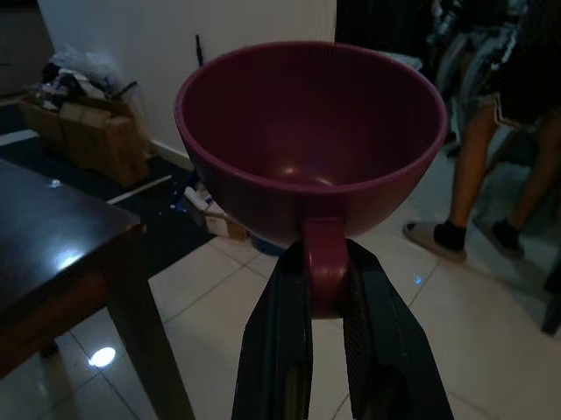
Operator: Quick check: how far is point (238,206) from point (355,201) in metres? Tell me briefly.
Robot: Best guess: 0.033 m.
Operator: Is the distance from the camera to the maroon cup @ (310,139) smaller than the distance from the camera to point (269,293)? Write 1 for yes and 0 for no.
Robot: 0
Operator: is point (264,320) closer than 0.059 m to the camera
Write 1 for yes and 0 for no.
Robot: 0
